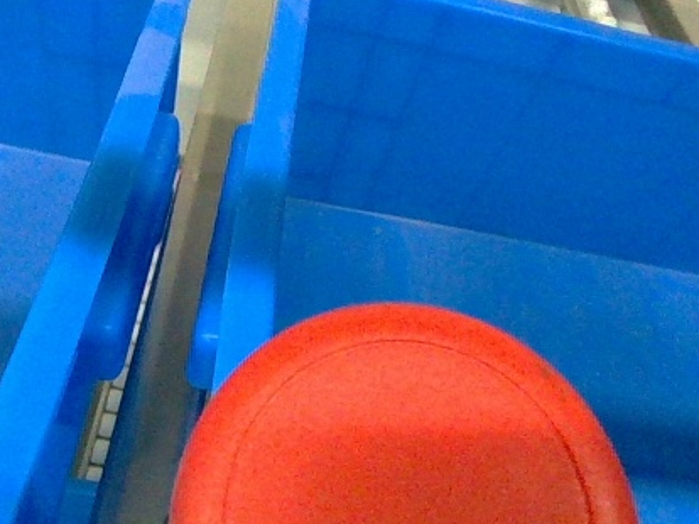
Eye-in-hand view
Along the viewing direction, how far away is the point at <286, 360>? Roughly 6.4 cm.
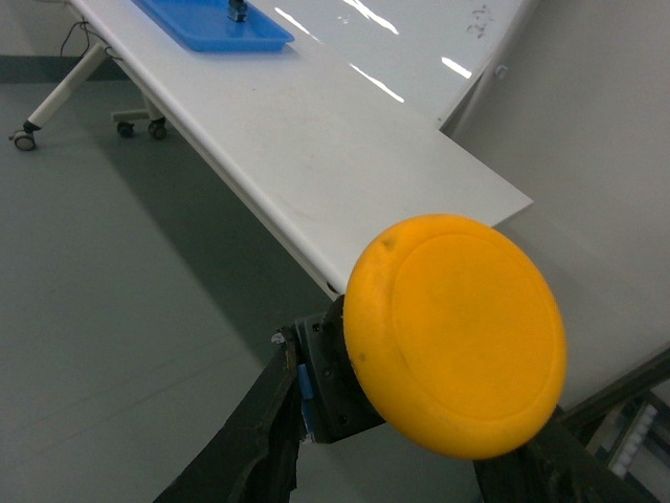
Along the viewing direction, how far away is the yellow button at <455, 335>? Roughly 6.1 cm.
